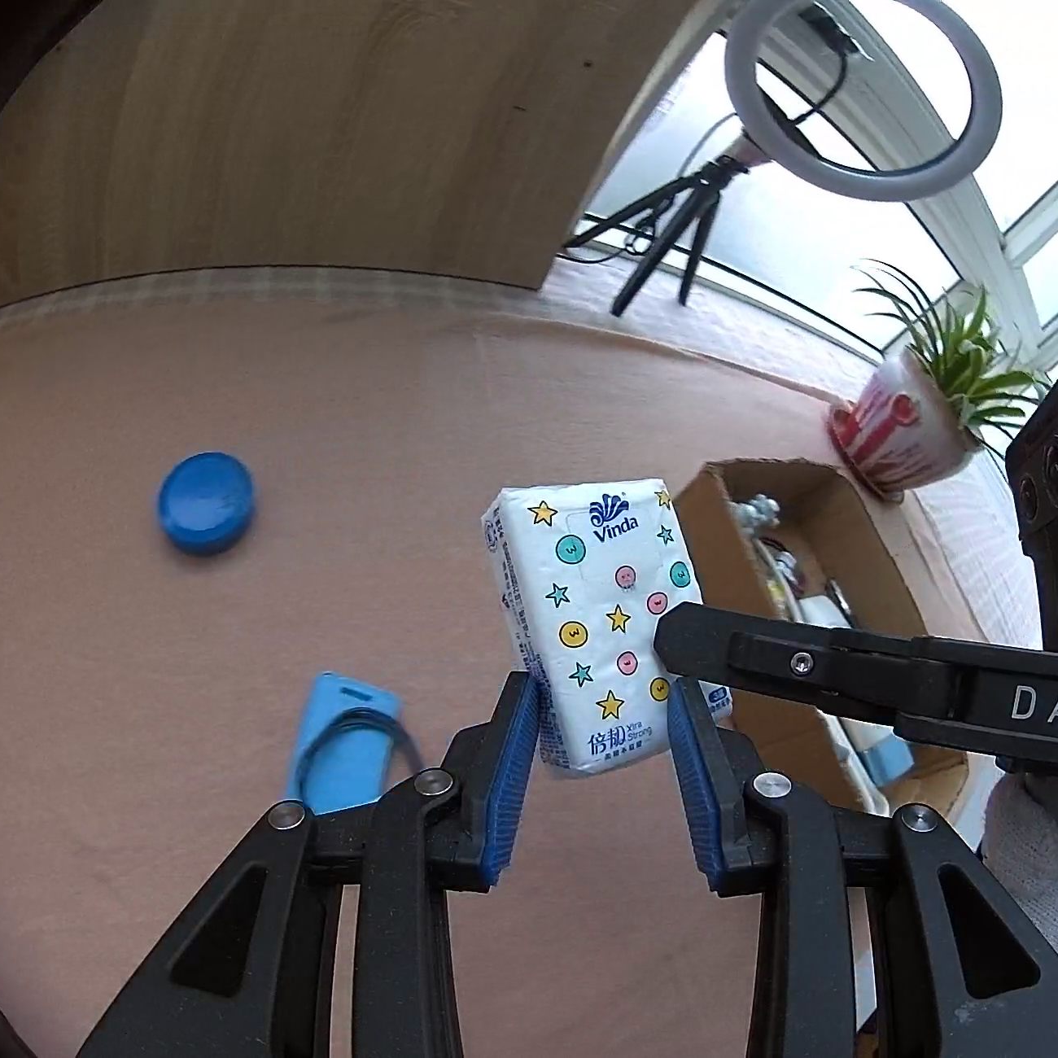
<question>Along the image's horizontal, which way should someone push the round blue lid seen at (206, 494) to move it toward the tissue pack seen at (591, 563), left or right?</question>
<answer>right</answer>
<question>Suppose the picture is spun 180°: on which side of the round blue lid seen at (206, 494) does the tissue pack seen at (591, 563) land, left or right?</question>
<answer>left</answer>
